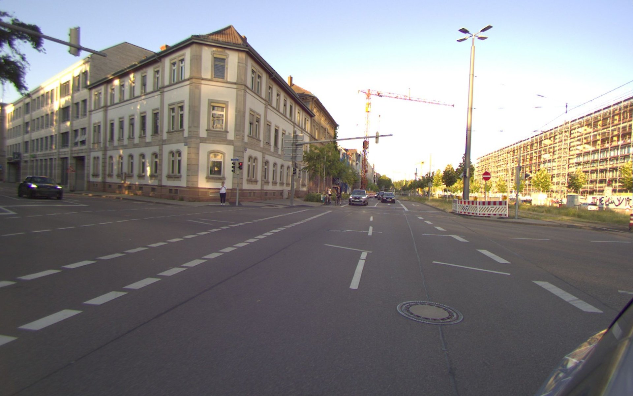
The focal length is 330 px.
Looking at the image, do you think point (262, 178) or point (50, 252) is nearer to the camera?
point (50, 252)

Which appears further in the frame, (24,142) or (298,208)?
(24,142)

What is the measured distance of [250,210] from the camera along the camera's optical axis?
19573 mm

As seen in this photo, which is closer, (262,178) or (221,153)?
(221,153)

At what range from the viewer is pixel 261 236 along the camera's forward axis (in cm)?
964

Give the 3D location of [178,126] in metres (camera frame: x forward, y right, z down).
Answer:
(27.13, -11.07, -5.38)

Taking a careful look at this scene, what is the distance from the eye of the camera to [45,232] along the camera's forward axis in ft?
28.8

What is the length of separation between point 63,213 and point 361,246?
491 inches

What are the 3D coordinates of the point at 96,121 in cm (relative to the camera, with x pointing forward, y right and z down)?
(3818, -2514, -811)

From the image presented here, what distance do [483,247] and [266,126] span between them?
26.7 meters

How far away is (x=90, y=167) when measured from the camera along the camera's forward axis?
39.7m

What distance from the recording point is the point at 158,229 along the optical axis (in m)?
10.2

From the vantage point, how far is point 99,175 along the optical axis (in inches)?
1483

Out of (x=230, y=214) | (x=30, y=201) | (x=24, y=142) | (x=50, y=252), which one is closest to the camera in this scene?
(x=50, y=252)

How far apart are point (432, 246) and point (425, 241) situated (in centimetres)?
73

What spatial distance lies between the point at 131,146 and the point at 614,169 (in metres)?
85.0

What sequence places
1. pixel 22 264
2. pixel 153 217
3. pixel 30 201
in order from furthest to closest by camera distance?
pixel 30 201 → pixel 153 217 → pixel 22 264

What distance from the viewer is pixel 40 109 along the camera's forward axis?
54402mm

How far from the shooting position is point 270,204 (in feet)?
86.5

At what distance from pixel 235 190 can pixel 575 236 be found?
2162 cm

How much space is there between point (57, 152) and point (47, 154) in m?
5.97

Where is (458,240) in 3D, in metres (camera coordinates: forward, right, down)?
(9.97, 4.46, 1.35)

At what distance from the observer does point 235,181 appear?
26.6 metres
